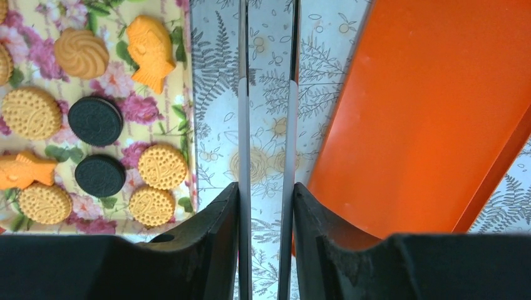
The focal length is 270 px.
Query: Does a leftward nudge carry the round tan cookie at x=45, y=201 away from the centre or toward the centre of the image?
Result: away from the centre
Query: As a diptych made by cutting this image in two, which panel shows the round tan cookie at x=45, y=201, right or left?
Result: left
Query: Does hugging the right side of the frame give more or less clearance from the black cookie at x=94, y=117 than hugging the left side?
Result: more
